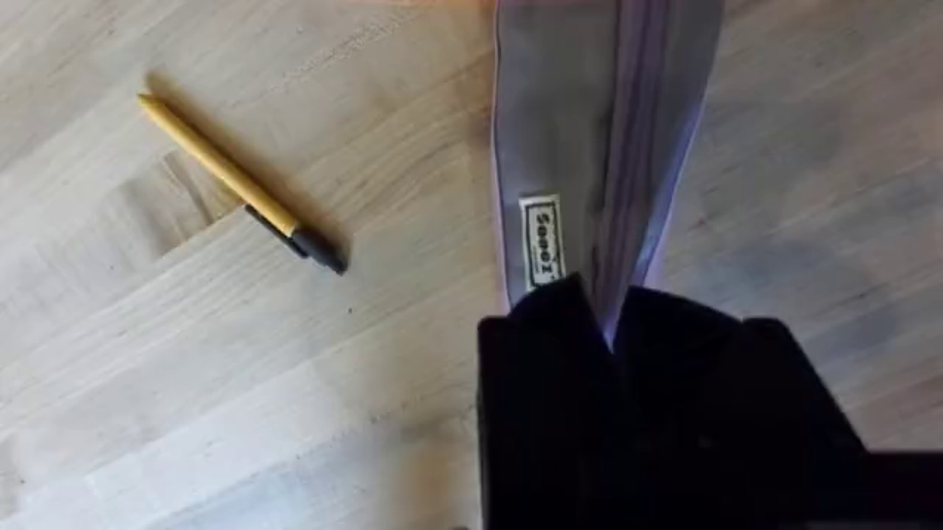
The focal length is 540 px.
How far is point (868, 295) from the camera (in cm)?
24.8
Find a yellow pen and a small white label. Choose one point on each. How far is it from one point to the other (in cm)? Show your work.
Yellow pen: at (239, 183), depth ~ 28.7 cm
Small white label: at (544, 243), depth ~ 20.0 cm
Difference in the image plane ~ 15.5 cm
Depth difference = 28.7 - 20.0 = 8.7 cm
Straight-line distance = sqrt(difference in the image plane**2 + depth difference**2) = sqrt(15.5**2 + 8.7**2) = 17.8 cm
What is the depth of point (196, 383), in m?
0.318
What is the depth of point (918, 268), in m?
0.243
